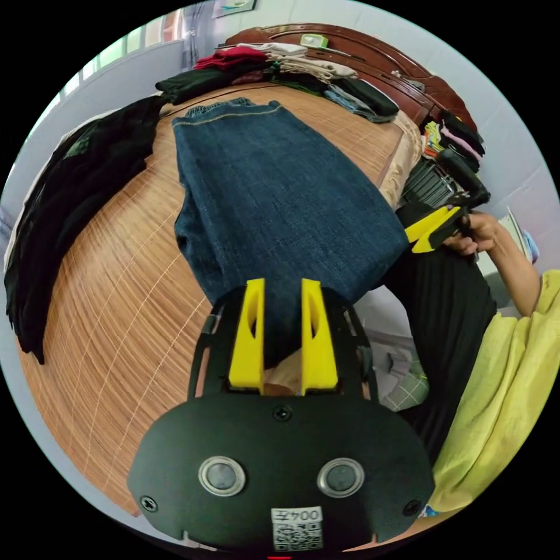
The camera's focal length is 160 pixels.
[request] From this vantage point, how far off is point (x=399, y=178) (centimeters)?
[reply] 41.8 centimeters
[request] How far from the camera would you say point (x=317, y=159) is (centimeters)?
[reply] 31.0 centimeters
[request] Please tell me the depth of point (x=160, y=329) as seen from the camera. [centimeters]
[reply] 21.6 centimeters
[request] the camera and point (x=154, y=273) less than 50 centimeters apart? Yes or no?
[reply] Yes
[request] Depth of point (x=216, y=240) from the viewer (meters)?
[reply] 0.203 meters
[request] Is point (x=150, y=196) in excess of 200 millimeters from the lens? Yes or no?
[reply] Yes
